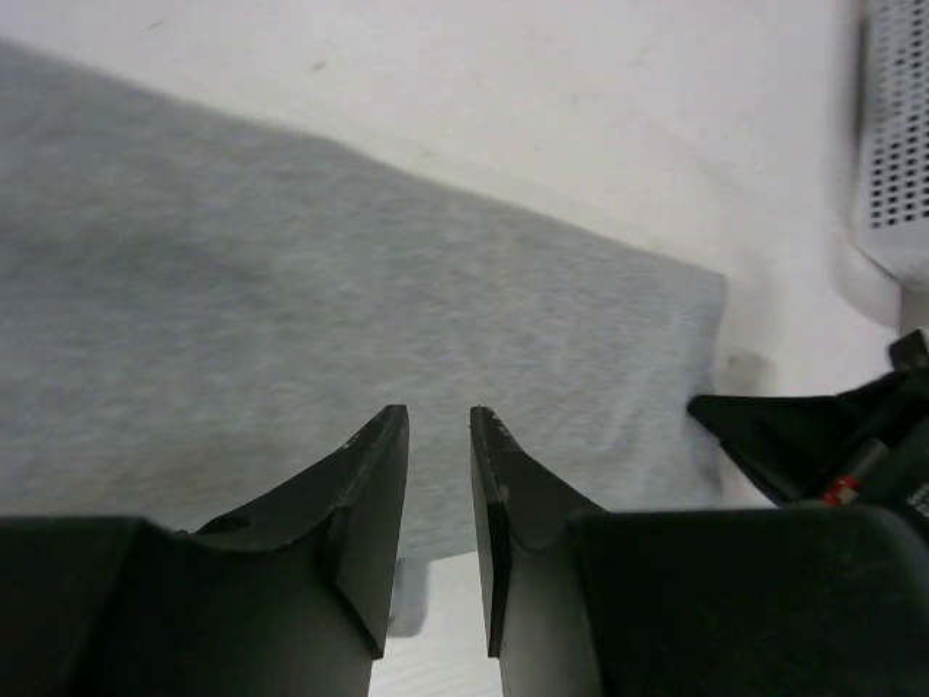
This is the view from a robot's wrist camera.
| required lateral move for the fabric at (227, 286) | left |
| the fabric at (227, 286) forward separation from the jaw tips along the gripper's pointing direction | 6.0 centimetres |
